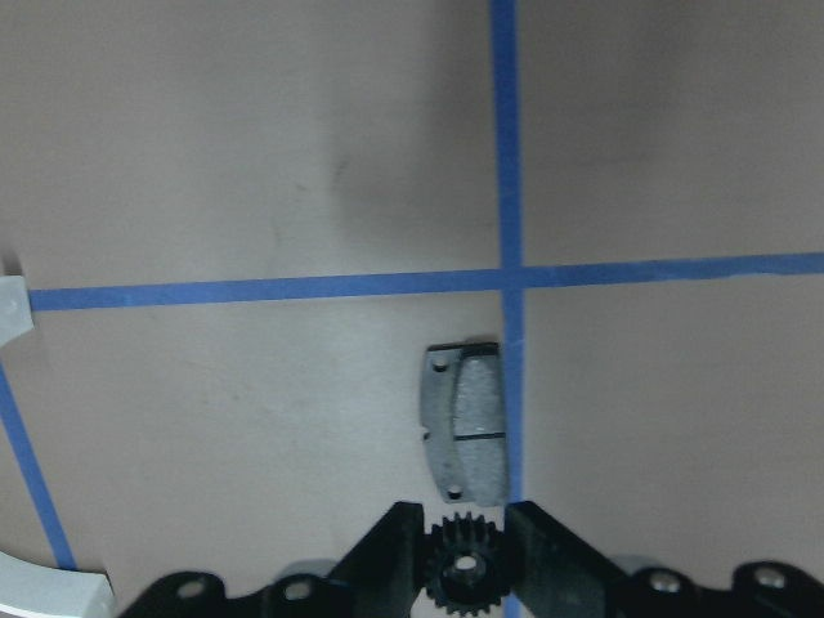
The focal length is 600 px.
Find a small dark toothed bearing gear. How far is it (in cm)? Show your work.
Position in the image: (451, 586)
Endpoints: (426, 564), (502, 564)
Apparent size = 502 - 426 = 76 px
Physical size ≈ 1.5 cm
Distance from the camera = focal length · physical size / apparent size = 600 · 1.5 / 76 = 11.8 cm
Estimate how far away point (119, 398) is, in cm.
28.4
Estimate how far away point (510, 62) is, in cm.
23.1
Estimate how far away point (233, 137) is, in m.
0.240
